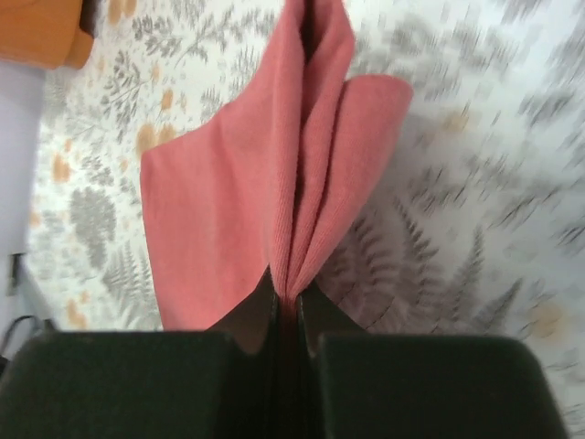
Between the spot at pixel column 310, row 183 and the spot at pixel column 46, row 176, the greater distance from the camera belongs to the spot at pixel column 46, row 176.
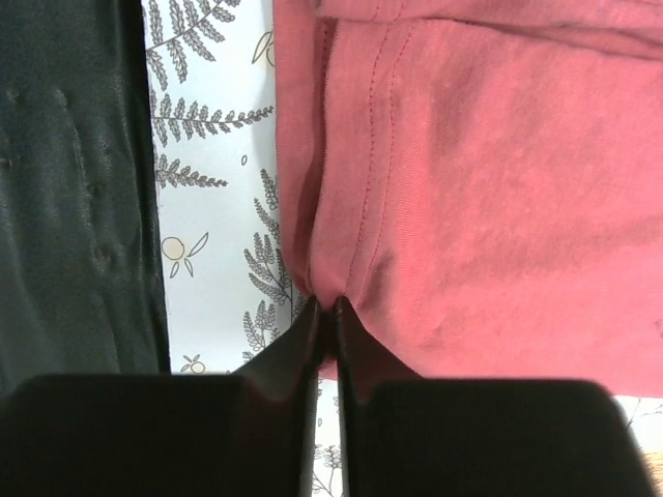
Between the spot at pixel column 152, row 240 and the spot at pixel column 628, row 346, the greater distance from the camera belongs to the spot at pixel column 628, row 346.
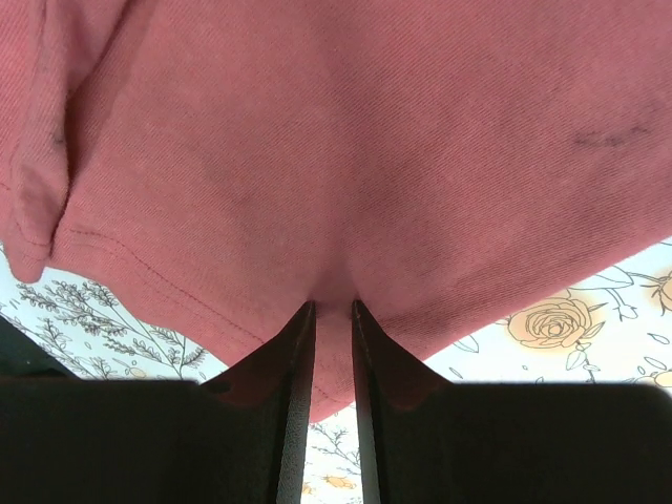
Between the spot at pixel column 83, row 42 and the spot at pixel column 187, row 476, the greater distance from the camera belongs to the spot at pixel column 83, row 42.
